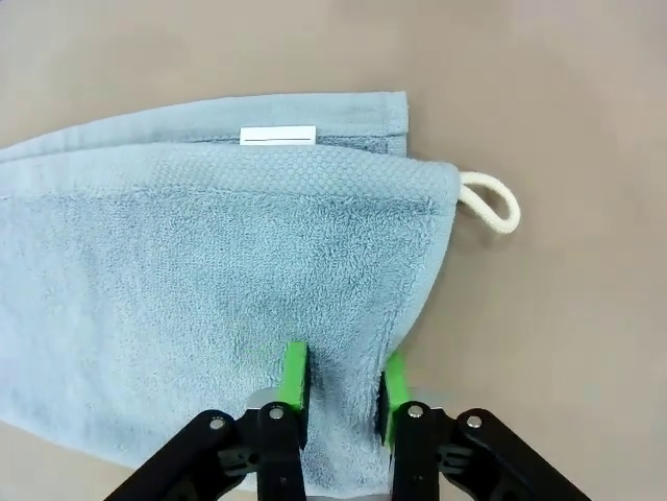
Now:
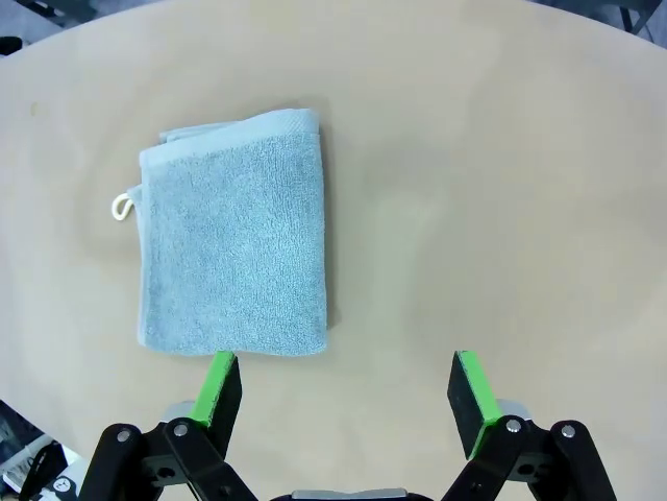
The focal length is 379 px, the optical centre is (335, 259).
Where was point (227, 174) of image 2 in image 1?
[65, 229]
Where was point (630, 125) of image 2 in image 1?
out of view
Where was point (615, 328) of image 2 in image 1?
out of view
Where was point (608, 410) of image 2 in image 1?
out of view
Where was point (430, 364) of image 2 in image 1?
hidden
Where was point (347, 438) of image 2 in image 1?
out of view
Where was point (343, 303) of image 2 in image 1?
hidden
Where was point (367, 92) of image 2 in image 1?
[264, 36]
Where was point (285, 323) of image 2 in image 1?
hidden
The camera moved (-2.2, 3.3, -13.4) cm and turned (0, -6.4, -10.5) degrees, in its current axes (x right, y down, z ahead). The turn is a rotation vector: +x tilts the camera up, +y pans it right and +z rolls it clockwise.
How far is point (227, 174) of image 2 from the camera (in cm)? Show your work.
In image 1: (65, 229)
Lens distortion: too large to triangulate
Depth by eye ≈ 30.1 cm
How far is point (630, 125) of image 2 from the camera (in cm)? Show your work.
In image 1: out of view, so can't triangulate
Depth by eye ≈ 23.1 cm
